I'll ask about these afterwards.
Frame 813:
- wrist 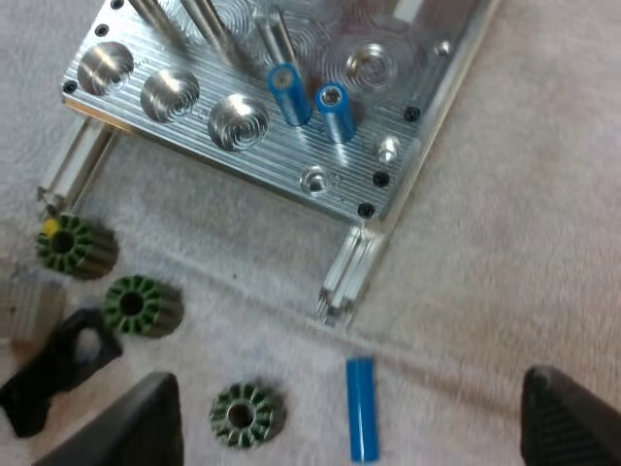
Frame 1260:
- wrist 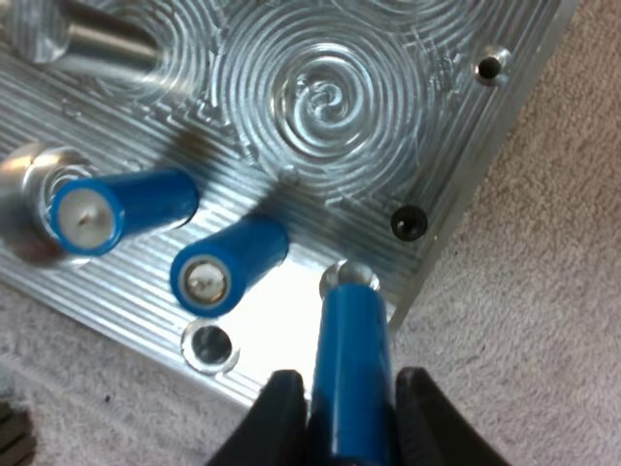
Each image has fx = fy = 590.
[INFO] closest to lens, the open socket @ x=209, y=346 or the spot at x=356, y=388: the spot at x=356, y=388
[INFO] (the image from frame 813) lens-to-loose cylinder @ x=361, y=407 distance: 14.9 inches
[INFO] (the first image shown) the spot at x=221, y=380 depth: 16.1 inches
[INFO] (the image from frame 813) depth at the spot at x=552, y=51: 16.6 inches
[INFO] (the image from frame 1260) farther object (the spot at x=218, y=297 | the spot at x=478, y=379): the spot at x=478, y=379
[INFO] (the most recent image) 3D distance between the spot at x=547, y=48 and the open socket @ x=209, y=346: 5.2 inches
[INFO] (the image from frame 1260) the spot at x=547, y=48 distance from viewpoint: 6.4 inches
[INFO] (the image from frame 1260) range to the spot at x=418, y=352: 9.4 inches
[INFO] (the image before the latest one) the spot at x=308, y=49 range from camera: 15.2 inches
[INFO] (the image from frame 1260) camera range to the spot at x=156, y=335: 7.5 inches
